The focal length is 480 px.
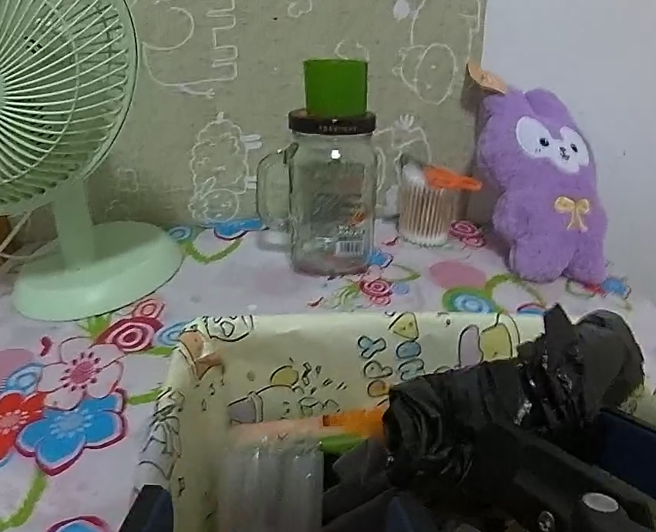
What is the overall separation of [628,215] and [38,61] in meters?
0.696

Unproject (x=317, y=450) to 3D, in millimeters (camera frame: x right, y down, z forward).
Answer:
(-3, 61, 149)

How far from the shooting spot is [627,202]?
0.578m

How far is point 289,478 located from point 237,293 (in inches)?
10.42

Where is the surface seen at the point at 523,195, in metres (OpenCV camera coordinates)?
(0.190, -0.075, 0.434)

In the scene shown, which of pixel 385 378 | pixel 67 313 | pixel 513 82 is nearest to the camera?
pixel 385 378

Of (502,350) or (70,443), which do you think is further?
(70,443)

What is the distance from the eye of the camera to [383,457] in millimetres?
138

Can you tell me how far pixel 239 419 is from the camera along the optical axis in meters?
0.198

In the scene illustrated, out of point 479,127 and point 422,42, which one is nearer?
point 422,42

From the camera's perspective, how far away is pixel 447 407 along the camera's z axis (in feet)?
0.411

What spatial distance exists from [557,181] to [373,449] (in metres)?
0.380

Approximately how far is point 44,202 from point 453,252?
0.378 metres

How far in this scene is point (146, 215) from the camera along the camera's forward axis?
0.520 metres

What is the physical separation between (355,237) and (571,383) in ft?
0.966

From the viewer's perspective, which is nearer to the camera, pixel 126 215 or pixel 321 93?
pixel 321 93

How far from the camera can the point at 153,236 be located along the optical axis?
447 mm

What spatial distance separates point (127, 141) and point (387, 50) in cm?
29.3

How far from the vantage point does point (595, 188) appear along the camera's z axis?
44.5 centimetres

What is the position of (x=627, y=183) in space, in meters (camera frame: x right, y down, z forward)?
(0.415, -0.138, 0.564)

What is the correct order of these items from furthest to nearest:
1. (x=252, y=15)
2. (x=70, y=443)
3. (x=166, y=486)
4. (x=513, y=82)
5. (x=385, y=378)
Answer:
(x=513, y=82) → (x=252, y=15) → (x=70, y=443) → (x=385, y=378) → (x=166, y=486)

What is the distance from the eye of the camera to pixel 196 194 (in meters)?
0.520

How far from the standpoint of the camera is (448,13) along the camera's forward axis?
45.6 cm
